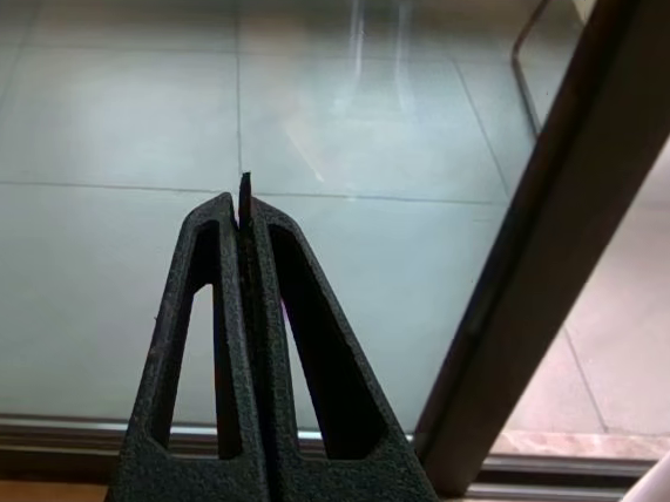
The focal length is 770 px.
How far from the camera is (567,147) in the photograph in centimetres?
74.9

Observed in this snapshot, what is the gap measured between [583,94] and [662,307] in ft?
3.512

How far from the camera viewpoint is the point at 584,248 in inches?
33.37

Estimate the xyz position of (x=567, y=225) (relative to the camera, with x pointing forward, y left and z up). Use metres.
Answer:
(0.819, -0.222, 0.024)

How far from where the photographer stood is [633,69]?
0.689 metres

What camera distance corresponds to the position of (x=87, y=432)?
3.694 ft

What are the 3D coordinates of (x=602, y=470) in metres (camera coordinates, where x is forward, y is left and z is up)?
(1.345, -0.423, -0.360)

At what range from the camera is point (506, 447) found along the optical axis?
1.374 meters

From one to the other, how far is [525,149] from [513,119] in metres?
0.044

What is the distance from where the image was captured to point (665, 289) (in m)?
1.701

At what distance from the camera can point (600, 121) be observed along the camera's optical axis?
72.5 centimetres

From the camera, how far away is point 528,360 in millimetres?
997

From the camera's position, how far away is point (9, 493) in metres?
1.109

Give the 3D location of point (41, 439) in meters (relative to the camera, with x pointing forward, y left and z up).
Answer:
(1.108, 0.451, -0.292)
